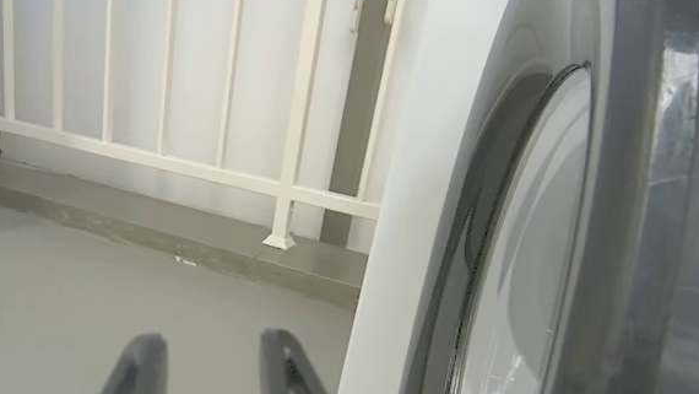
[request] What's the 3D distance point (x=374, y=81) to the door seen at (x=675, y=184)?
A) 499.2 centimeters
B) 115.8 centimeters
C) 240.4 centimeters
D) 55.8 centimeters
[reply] B
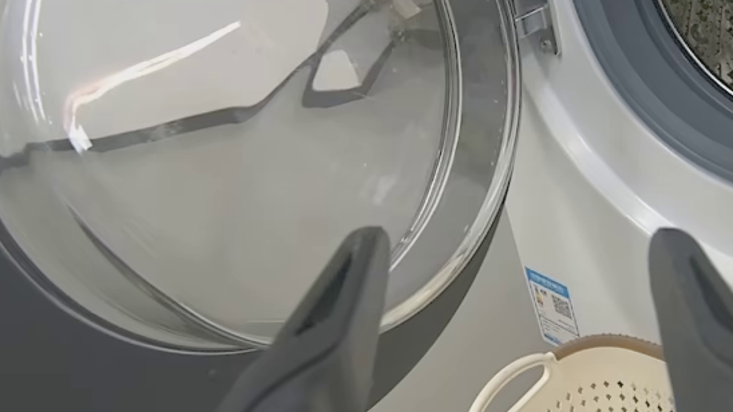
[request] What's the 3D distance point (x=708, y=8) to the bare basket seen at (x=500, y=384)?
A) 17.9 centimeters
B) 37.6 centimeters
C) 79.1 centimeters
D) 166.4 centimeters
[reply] B
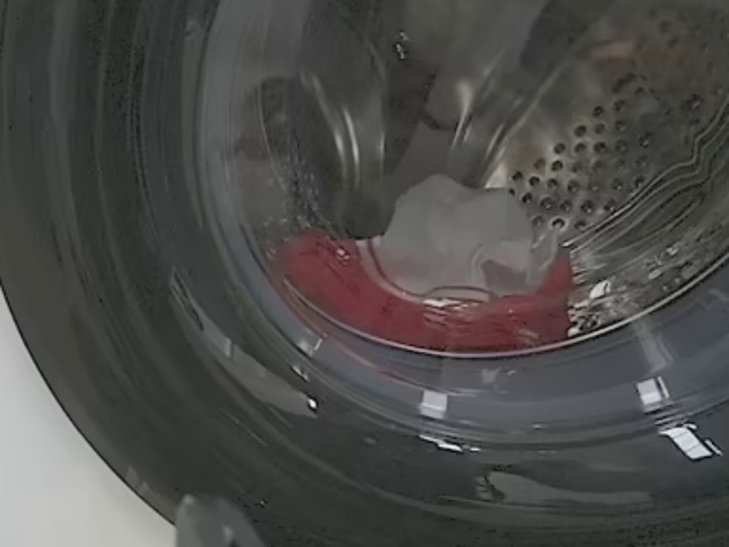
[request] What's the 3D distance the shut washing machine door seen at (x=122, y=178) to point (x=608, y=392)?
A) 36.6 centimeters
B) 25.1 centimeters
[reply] B
